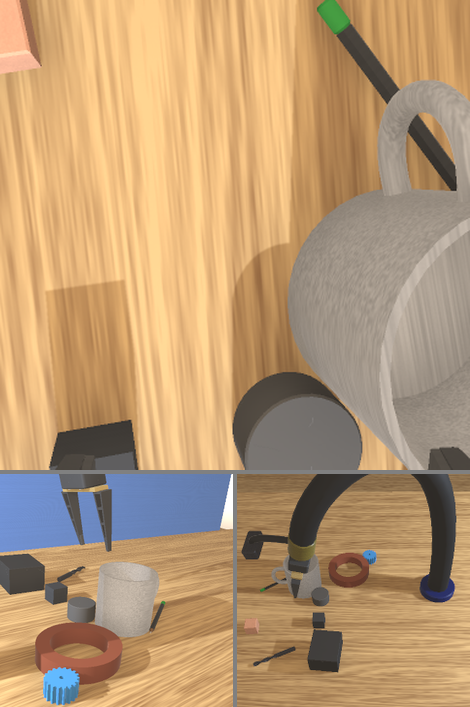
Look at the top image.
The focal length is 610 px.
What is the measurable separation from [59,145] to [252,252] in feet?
0.28

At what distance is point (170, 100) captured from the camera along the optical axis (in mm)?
229

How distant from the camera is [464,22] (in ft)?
0.81

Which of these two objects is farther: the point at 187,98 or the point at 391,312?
the point at 187,98

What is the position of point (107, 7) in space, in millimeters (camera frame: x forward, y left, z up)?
(222, 47, 83)

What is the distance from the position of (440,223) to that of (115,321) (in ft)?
0.42

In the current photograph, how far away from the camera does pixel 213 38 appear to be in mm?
230

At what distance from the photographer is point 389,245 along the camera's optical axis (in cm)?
17.8

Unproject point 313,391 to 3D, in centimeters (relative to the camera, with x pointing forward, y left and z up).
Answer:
(22.7, -2.9, -5.8)

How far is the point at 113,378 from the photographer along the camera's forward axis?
0.24 m

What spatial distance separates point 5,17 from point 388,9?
14.3 cm

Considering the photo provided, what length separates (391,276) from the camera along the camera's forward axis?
0.543 ft

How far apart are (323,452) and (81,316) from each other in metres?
0.10

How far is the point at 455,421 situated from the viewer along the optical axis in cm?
22.7

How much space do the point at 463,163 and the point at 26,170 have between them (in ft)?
0.49

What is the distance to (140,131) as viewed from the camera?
22.8 centimetres

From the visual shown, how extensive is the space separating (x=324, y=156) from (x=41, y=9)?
11.9 cm

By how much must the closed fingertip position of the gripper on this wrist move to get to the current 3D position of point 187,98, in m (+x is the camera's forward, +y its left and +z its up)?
(0.092, 0.024, 0.103)

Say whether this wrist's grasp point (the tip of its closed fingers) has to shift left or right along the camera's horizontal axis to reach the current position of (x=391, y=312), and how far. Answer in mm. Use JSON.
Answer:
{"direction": "right", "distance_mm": 34}

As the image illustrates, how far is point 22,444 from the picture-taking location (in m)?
0.23

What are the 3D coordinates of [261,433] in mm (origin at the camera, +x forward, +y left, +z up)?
(220, -9, -72)
